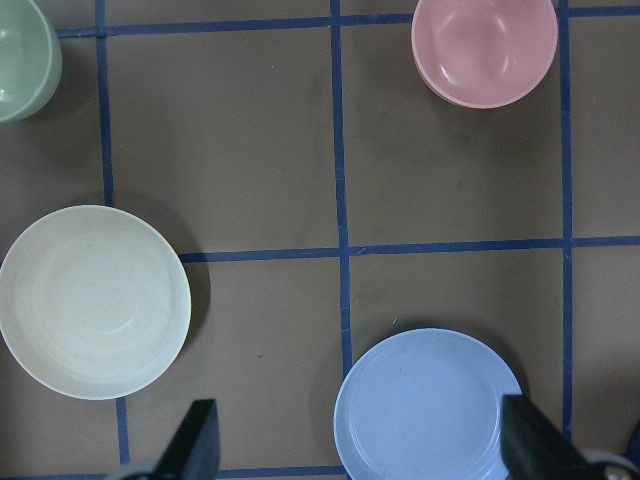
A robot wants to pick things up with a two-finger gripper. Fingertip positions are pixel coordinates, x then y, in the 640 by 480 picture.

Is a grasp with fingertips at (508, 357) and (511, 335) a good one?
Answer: No

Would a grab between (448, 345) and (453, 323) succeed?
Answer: Yes

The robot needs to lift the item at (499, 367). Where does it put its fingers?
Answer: [[454, 352], [467, 321]]

